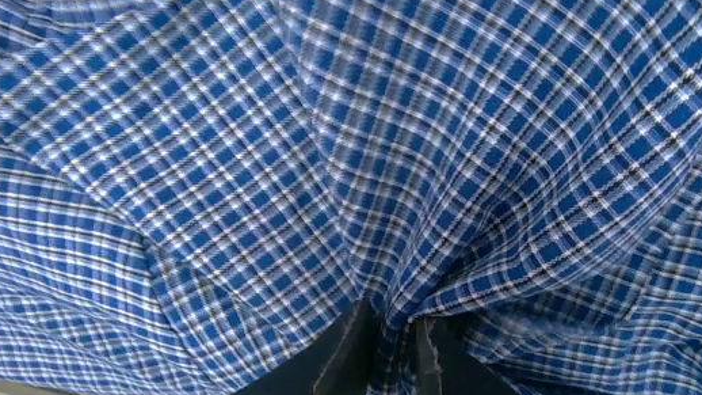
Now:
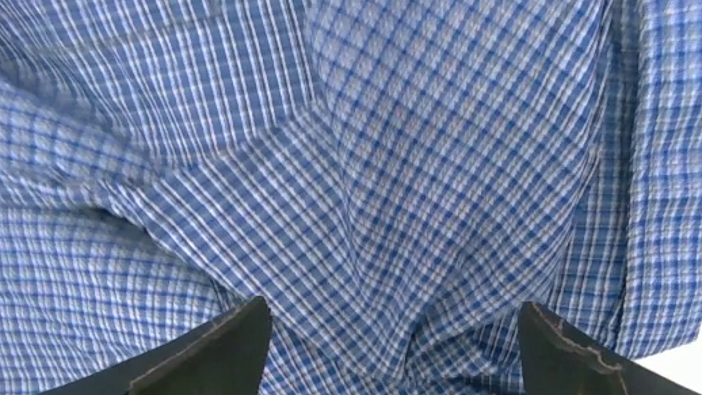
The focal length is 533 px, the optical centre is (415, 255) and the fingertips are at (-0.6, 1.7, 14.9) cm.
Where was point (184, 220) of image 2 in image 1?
[66, 122]
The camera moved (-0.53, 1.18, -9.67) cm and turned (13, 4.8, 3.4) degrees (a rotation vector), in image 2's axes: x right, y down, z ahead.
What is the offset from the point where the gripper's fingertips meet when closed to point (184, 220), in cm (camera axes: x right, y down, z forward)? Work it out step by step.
Match in image 1: (66, 122)
Lens distortion: small
Without the rotation = (66, 122) rotated by (-13, -4.8, -3.4) degrees = (5, 264)
Parallax in x = 5 - 184 = -179 px
Pixels from centre = 5 - 415 = -410 px
Depth = (focal length * move right - pixels from centre * move ahead) / parallax = (533 * (-0.53) - (-410) * (-9.67)) / (-179) = (-282.49 - 3964.7) / (-179) = -4247.19 / (-179) = 23.7 cm
Right of the camera = (x - centre x) * depth / focal length = (184 - 415) * 23.7 / 533 = -10.3 cm
Down from the camera = (y - centre y) * depth / focal length = (220 - 255) * 23.7 / 533 = -1.6 cm
Offset = (right, down, depth) - fingertips = (-10.3, -1.6, 23.7) - (-0.6, 1.7, 14.9) = (-9.7, -3.3, 8.8) cm
Between the fingers? no
